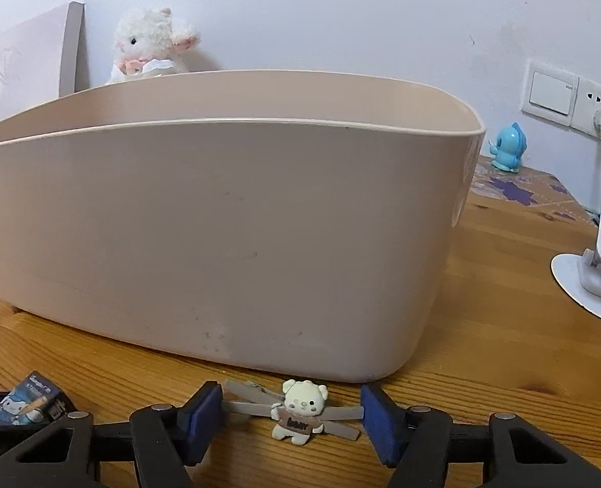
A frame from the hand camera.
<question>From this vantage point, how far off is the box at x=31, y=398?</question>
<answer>about 11.8 centimeters</answer>
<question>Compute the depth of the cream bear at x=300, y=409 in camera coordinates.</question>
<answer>about 13.1 centimeters</answer>
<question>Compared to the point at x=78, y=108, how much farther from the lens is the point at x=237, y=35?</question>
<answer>about 26.5 centimeters</answer>
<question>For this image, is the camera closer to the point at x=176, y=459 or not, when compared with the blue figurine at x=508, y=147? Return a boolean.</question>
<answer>true</answer>
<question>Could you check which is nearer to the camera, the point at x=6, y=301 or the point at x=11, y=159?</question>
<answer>the point at x=11, y=159</answer>
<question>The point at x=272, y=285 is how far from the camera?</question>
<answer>about 12.3 centimeters</answer>
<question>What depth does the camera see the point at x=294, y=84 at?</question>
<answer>about 26.9 centimeters</answer>
